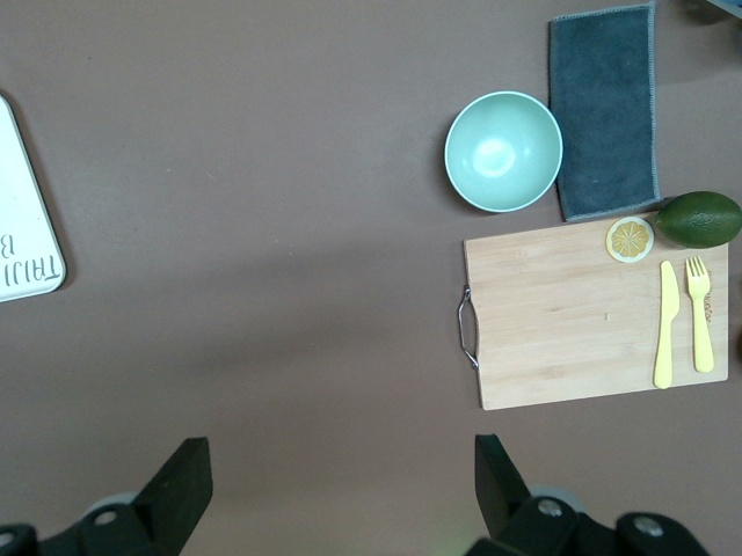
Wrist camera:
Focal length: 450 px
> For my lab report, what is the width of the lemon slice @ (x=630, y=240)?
0.058 m
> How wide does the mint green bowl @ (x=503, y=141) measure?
0.134 m
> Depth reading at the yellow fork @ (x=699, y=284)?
0.567 m
